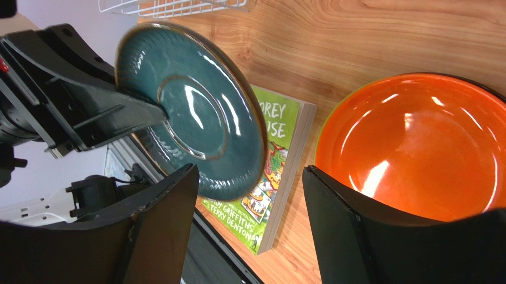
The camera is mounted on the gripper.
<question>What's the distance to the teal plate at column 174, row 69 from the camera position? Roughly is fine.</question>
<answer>172mm.</answer>
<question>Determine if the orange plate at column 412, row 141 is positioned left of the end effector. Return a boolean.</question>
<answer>False</answer>
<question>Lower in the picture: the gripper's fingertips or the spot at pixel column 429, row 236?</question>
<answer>The spot at pixel column 429, row 236.</answer>
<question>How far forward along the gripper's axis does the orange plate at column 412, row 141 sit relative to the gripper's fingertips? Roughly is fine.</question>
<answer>52mm.</answer>
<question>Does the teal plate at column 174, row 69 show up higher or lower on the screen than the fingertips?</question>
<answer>Higher.</answer>
